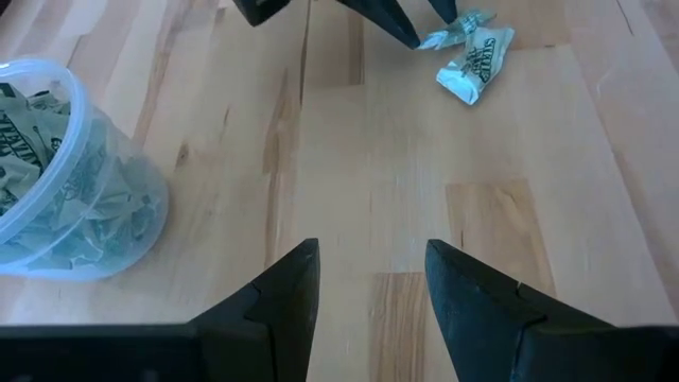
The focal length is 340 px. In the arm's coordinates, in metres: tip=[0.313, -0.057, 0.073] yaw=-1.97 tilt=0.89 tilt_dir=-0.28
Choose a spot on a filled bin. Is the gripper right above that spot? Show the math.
Filled bin: at (64, 181)
Spot straight below the gripper: (385, 304)
Gap right in the picture ≈ -0.125 m
Gap up in the picture ≈ 0.037 m
Picture right, in the arm's axes = (cos(yaw), sin(yaw)) = (cos(-1.97), sin(-1.97)) = (-0.389, -0.921)
Picture up, in the arm's axes = (-sin(yaw), cos(yaw)) = (0.921, -0.389)
Move = gap right · picture right + gap up · picture up = -0.125 · (-0.389, -0.921) + 0.037 · (0.921, -0.389) = (0.083, 0.101) m
Goal = tip + move = (0.313, -0.057) + (0.083, 0.101) = (0.396, 0.044) m
Length of the move = √(0.083² + 0.101²) = 0.131 m
Lined up (within 0.02 m)? 0.131 ≥ 0.02, so no
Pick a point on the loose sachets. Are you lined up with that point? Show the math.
Loose sachets: at (473, 58)
Spot straight below the gripper: (385, 304)
Gap right in the picture ≈ 0.067 m
Gap up in the picture ≈ 0.143 m
Picture right, in the arm's axes = (cos(yaw), sin(yaw)) = (cos(-1.97), sin(-1.97)) = (-0.389, -0.921)
Picture up, in the arm's axes = (-sin(yaw), cos(yaw)) = (0.921, -0.389)
Move = gap right · picture right + gap up · picture up = 0.067 · (-0.389, -0.921) + 0.143 · (0.921, -0.389) = (0.106, -0.117) m
Goal = tip + move = (0.313, -0.057) + (0.106, -0.117) = (0.419, -0.174) m
Length of the move = √(0.106² + (-0.117)²) = 0.158 m
Lined up (within 0.02 m)? 0.158 ≥ 0.02, so no
